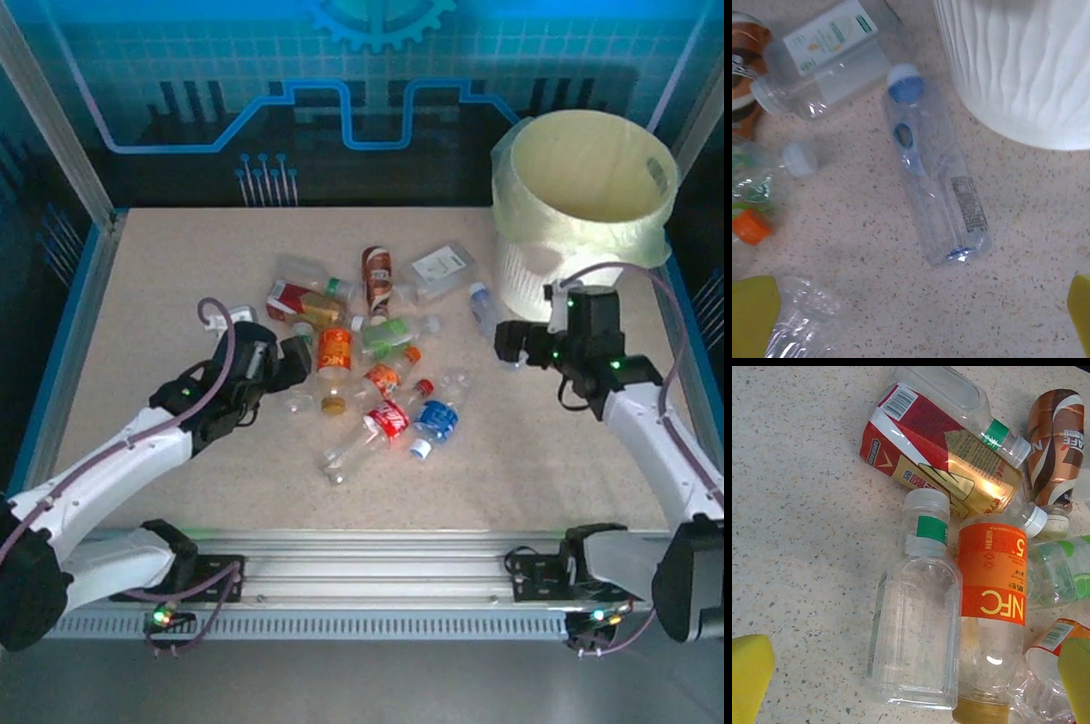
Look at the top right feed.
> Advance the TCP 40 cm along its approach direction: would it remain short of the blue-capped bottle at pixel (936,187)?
No.
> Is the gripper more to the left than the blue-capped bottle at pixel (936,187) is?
Yes.
